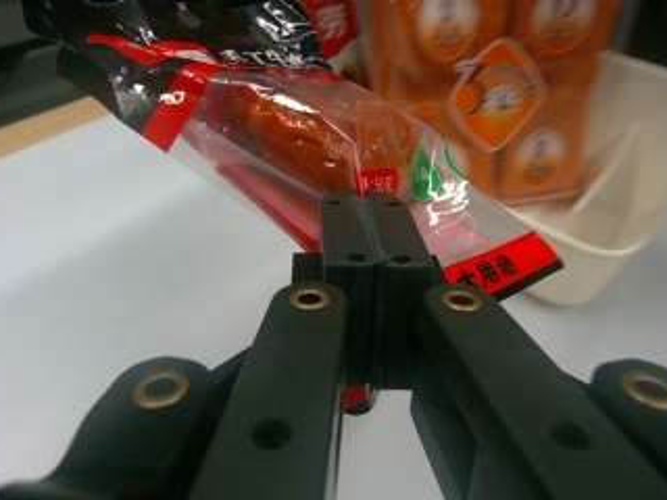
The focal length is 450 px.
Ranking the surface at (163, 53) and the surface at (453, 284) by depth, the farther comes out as the surface at (163, 53).
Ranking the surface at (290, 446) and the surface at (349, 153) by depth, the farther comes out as the surface at (349, 153).
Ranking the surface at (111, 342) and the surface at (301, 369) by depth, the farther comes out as the surface at (111, 342).
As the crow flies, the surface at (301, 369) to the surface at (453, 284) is three centimetres.
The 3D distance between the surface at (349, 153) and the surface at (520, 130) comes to eighteen centimetres.
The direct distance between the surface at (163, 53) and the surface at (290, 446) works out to thirteen centimetres.
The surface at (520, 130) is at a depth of twenty-seven centimetres.
